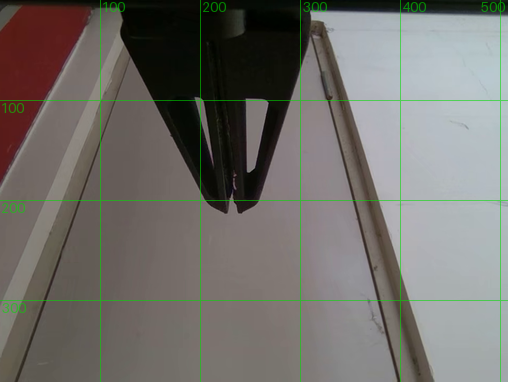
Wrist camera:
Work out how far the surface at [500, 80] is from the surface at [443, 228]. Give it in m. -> Roughly 0.510 meters
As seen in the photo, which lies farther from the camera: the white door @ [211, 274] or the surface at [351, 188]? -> The surface at [351, 188]
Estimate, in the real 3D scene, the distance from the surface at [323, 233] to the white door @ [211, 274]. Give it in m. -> Roughly 0.201 meters
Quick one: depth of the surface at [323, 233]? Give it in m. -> Roughly 0.592 meters
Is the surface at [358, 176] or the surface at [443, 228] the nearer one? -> The surface at [443, 228]
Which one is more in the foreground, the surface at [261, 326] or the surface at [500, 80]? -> The surface at [261, 326]
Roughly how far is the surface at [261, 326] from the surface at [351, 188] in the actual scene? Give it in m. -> Roughly 0.307 meters
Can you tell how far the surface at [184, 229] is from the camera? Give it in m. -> Roughly 0.598 meters
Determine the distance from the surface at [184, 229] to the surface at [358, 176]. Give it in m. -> Roughly 0.345 meters
